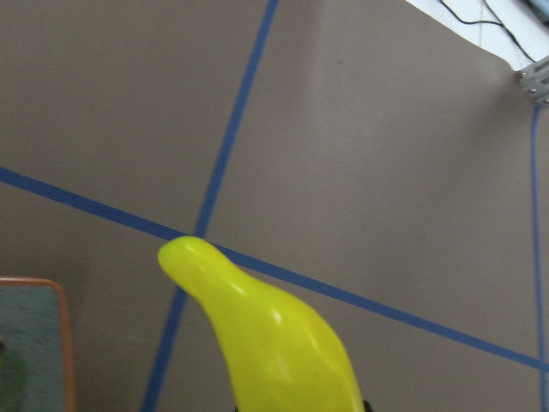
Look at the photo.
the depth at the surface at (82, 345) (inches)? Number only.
10.9

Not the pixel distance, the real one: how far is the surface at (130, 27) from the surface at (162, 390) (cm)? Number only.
30.1

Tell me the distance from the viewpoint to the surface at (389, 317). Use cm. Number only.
39.2

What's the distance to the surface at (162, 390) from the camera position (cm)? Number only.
29.1

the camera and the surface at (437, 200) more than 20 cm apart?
yep

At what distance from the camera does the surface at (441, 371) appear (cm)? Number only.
40.3

